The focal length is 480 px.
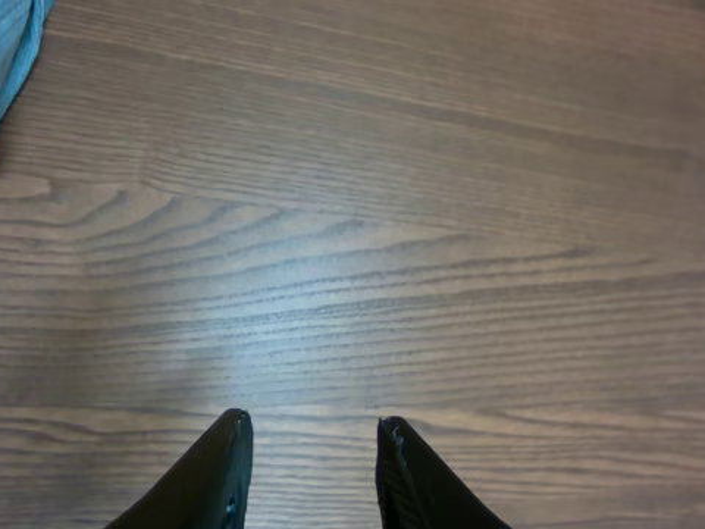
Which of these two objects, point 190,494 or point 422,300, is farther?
point 422,300

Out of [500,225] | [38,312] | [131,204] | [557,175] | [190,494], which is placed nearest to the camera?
[190,494]

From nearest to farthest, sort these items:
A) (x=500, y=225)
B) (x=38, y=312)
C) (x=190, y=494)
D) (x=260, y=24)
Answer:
1. (x=190, y=494)
2. (x=38, y=312)
3. (x=260, y=24)
4. (x=500, y=225)

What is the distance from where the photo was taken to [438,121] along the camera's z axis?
35.3 cm

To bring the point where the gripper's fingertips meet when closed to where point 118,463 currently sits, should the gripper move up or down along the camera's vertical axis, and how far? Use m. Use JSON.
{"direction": "down", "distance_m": 0.072}

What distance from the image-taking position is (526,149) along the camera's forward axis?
37.7 centimetres

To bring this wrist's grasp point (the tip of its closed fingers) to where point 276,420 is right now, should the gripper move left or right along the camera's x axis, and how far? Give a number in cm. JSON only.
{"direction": "left", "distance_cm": 3.7}

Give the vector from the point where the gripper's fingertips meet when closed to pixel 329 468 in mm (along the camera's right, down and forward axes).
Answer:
(-6, 87, 188)

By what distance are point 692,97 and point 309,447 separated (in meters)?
0.459

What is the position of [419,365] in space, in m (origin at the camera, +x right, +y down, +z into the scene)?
(0.043, 0.066, 0.315)

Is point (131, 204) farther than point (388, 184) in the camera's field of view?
No

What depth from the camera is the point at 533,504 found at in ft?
1.075

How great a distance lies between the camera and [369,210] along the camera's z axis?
321 millimetres

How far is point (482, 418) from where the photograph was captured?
0.325 metres

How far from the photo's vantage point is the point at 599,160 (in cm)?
40.2

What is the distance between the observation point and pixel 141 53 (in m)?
0.284

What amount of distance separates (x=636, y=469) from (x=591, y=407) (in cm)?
5.9

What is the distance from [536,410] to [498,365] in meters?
0.043

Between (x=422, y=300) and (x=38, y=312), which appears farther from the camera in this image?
(x=422, y=300)

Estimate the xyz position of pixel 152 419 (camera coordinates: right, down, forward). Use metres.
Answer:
(-0.110, 0.085, 0.253)

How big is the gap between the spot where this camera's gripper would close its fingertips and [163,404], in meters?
0.193

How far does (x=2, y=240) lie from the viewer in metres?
0.241

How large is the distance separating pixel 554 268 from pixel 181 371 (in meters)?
0.274

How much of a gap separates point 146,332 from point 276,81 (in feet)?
0.592

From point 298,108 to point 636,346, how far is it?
312 millimetres

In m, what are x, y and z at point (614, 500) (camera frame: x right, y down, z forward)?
(0.187, 0.168, 0.351)

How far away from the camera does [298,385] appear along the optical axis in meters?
0.285
